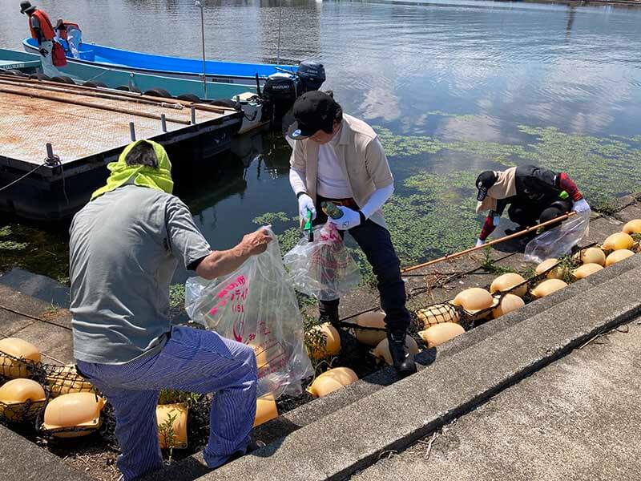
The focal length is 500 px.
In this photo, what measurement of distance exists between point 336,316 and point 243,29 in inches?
1097

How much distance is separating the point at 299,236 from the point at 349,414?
171 inches

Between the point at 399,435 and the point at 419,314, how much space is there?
6.00 ft

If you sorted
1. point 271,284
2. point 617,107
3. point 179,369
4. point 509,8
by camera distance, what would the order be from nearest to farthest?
point 179,369
point 271,284
point 617,107
point 509,8

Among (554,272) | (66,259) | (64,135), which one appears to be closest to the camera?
(554,272)

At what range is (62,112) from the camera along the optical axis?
878 centimetres

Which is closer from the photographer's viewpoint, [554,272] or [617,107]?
[554,272]

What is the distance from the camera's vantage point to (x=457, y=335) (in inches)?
139

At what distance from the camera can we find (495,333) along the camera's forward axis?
3.04 m

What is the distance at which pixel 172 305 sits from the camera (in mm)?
4902

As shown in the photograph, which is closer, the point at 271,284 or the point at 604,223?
the point at 271,284

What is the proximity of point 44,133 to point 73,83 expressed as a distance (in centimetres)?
465

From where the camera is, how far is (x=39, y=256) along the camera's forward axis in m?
5.95

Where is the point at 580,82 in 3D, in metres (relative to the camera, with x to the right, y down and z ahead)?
(9.19, -5.57, 17.81)

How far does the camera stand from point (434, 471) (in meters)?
2.11

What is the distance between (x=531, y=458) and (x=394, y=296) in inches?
47.9

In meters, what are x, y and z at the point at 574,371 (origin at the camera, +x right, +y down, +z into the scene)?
(1.35, 0.70, 2.68)

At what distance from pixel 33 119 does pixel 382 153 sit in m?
7.42

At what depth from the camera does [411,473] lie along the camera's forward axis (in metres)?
2.10

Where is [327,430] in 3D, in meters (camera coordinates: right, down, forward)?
(0.03, 0.85, 2.25)

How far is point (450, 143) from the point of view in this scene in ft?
35.4

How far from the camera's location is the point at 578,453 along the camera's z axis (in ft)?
7.17

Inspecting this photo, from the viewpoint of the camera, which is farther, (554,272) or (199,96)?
(199,96)
